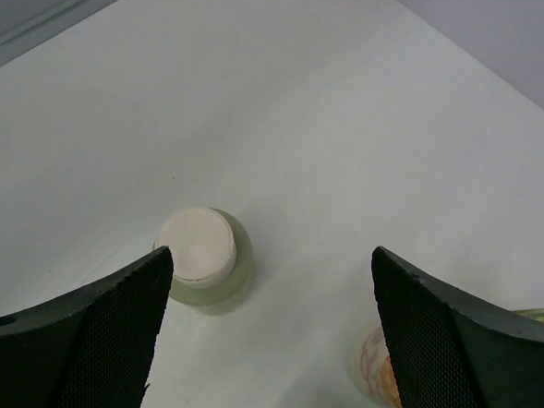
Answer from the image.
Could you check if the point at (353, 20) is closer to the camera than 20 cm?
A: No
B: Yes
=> A
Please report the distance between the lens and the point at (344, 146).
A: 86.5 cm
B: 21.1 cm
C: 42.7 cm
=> C
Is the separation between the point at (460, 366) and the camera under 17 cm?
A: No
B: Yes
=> B
